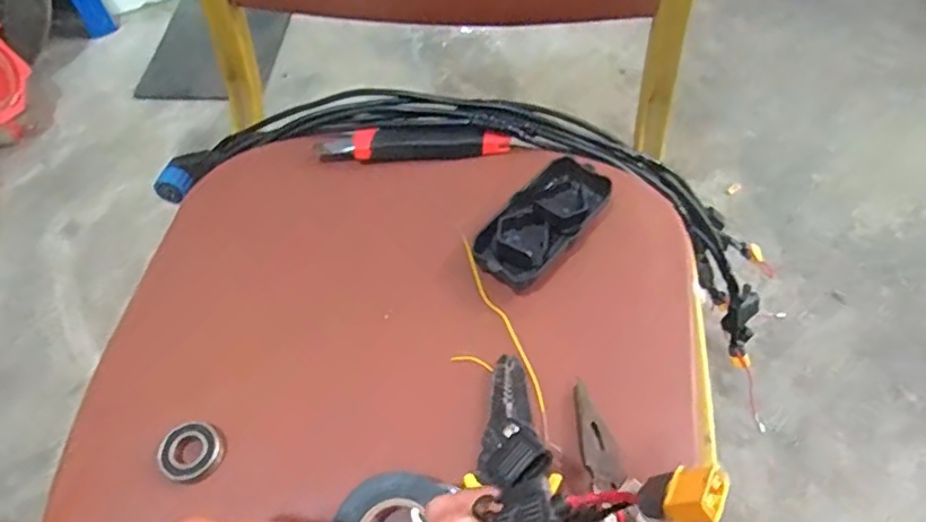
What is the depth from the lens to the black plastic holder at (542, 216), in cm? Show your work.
Edge pixels: (591, 166), (492, 276)
Actual size across the line of sight ≈ 10.3 cm
Apparent size = √((591 - 492)² + (276 - 166)²) = 148 px
Focal length ≈ 640 px
Distance from the camera = focal length × actual size / apparent size = 640 × 10.3 / 148 = 44.5 cm
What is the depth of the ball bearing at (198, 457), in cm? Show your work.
Edge pixels: (156, 451), (224, 451)
Actual size across the line of sight ≈ 4.0 cm
Apparent size = 224 - 156 = 68 px
Distance from the camera = focal length × actual size / apparent size = 640 × 4.0 / 68 = 37.6 cm
